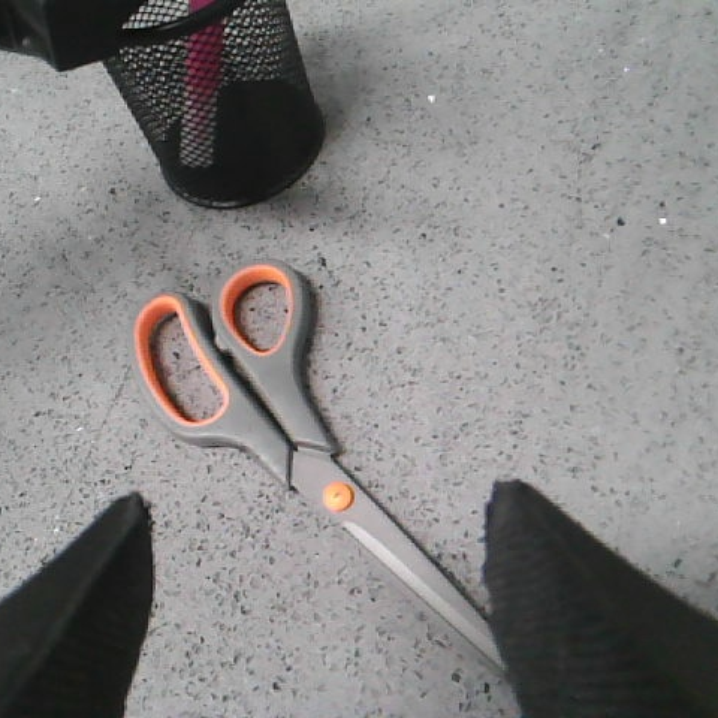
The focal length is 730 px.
Ignoring sideways offset, the scissors @ (267, 418) are ahead of the fingertips along the approach axis by 145 millimeters.
Compared with the jaws, the scissors @ (267, 418) are off to the left.
